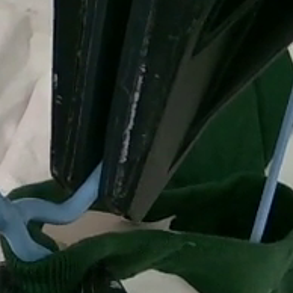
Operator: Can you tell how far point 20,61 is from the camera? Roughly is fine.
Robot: approx. 41 centimeters
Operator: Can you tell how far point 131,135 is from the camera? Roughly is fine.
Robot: approx. 11 centimeters
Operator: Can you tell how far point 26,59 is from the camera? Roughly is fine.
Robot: approx. 41 centimeters
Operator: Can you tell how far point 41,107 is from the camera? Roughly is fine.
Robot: approx. 40 centimeters
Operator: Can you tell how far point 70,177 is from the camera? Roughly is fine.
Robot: approx. 12 centimeters
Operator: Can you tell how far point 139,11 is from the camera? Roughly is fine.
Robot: approx. 11 centimeters
